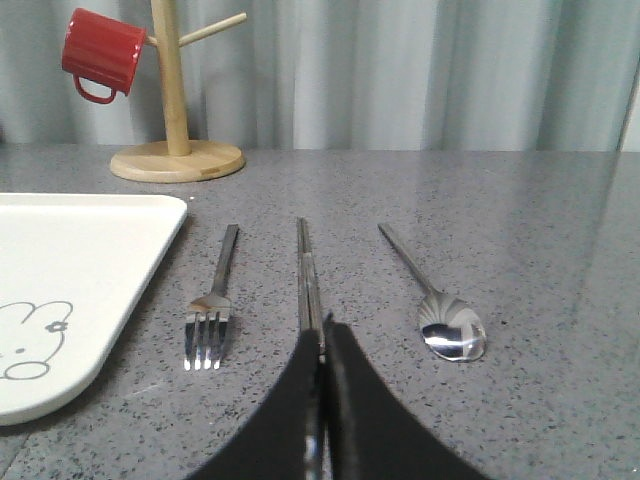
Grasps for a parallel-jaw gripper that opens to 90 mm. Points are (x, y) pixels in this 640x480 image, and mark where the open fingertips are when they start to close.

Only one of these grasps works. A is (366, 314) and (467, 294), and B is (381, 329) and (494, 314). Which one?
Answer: B

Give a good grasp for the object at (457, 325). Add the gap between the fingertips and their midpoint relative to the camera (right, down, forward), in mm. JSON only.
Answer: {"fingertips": [[396, 324], [499, 330]], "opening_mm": 59, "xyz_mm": [75, 57, 284]}

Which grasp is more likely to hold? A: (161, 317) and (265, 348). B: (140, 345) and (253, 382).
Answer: A

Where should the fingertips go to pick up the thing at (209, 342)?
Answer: [[167, 334], [251, 329]]

